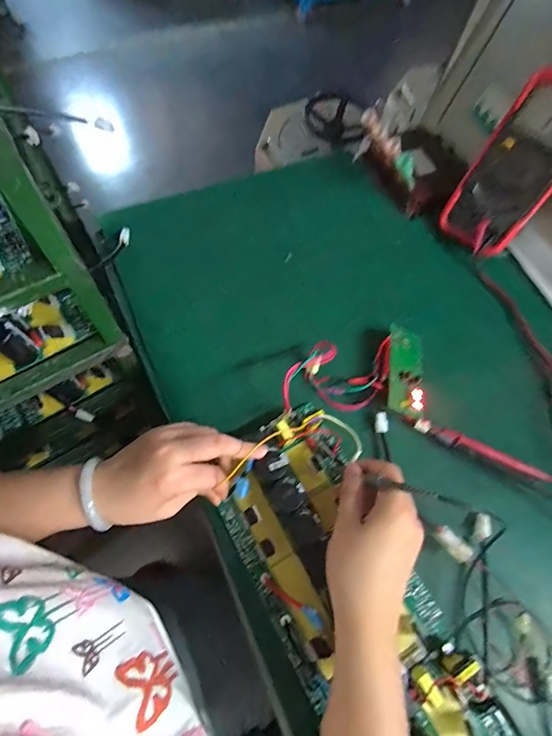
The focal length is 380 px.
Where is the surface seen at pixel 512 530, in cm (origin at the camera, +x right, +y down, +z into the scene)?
(22.9, 15.8, 36.9)

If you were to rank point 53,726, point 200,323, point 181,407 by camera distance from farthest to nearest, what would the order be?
point 200,323 > point 181,407 > point 53,726

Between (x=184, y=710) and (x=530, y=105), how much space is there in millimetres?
652

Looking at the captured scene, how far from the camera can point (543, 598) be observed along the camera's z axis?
1.159ft

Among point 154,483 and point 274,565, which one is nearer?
point 154,483

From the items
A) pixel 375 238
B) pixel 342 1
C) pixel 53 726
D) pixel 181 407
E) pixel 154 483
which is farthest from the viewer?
pixel 342 1

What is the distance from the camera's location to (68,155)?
1370 mm

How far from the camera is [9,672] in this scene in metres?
0.211

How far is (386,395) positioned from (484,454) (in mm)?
115

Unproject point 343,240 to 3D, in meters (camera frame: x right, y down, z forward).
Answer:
(0.095, -0.179, 0.532)

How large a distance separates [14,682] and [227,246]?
461mm

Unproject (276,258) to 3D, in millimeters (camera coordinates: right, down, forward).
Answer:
(0, -148, 514)

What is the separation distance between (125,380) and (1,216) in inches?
9.66

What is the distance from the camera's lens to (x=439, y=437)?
411 millimetres

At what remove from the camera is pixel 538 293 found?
1.672ft

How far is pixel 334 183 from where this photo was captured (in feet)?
1.863

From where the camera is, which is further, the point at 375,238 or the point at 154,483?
the point at 375,238

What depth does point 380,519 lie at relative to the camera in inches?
11.63

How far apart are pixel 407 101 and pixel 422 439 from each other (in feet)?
3.217

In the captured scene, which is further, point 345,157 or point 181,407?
point 345,157

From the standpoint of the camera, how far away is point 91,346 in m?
0.414

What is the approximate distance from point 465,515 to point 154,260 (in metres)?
0.473

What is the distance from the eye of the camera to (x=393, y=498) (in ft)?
0.989
